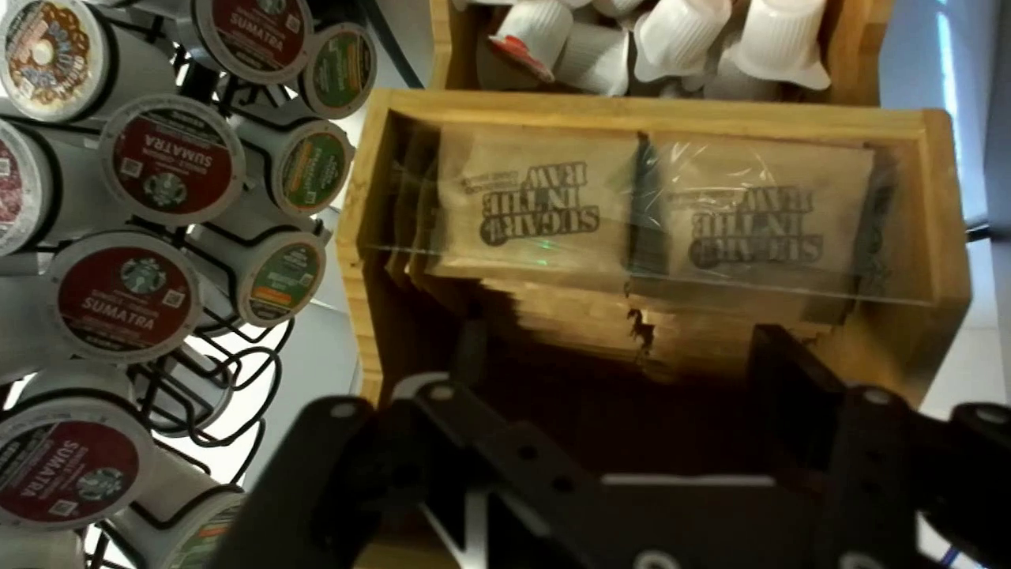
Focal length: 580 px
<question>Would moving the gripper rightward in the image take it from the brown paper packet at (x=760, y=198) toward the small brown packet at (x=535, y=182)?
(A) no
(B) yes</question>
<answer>(A) no</answer>
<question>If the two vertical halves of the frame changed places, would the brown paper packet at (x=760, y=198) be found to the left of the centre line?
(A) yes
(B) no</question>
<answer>(A) yes</answer>
